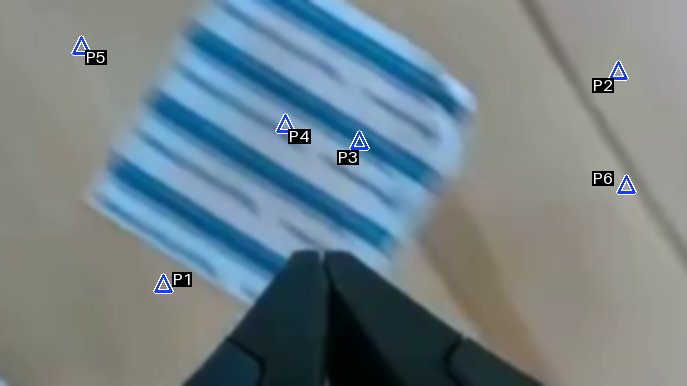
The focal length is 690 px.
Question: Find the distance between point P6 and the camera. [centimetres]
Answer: 14.6

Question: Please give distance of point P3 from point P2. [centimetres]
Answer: 5.4

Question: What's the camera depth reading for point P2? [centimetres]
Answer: 14.5

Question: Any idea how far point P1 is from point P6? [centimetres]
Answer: 9.7

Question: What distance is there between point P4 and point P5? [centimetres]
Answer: 4.6

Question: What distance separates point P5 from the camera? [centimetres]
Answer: 13.8

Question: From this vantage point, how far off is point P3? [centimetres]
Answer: 14.2

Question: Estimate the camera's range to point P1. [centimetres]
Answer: 14.1

